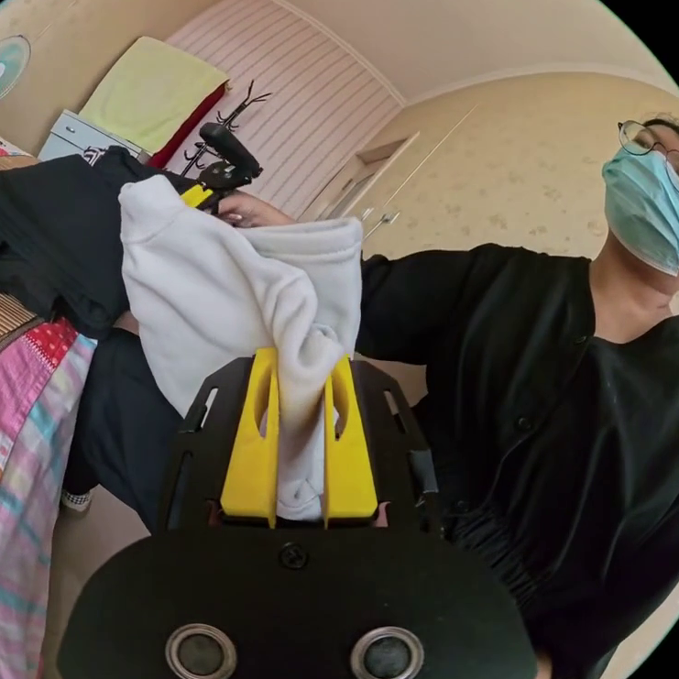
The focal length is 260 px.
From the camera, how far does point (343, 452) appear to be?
7.5 centimetres

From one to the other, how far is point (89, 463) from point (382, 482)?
0.564 metres

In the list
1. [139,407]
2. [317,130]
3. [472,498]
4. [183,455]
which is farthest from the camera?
[317,130]

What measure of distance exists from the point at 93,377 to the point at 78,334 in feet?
0.295

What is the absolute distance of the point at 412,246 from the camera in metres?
1.220

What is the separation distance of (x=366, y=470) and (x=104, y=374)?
0.491 meters

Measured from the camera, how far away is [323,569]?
1.61 inches

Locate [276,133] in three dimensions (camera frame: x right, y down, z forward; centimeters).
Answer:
(-56.1, -208.2, 208.4)

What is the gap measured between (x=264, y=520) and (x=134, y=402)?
0.415 meters

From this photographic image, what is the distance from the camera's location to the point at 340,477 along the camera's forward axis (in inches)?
2.67

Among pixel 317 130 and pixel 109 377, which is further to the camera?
pixel 317 130

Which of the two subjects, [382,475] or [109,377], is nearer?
[382,475]

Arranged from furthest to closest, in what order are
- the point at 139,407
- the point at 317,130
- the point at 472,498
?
the point at 317,130 → the point at 139,407 → the point at 472,498

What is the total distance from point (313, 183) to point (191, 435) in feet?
9.875

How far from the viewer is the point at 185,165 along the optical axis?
183.7 cm

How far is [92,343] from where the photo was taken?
0.340 m

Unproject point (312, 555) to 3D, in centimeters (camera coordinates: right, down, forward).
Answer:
(-0.4, 4.6, 4.3)

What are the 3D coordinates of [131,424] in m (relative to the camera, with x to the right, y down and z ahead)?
(-0.328, 0.133, 0.311)

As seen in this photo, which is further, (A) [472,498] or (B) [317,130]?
(B) [317,130]

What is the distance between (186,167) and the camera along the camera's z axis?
182.8cm

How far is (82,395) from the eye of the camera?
1.001 feet

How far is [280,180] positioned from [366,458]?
2.915m

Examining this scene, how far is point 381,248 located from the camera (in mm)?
1394
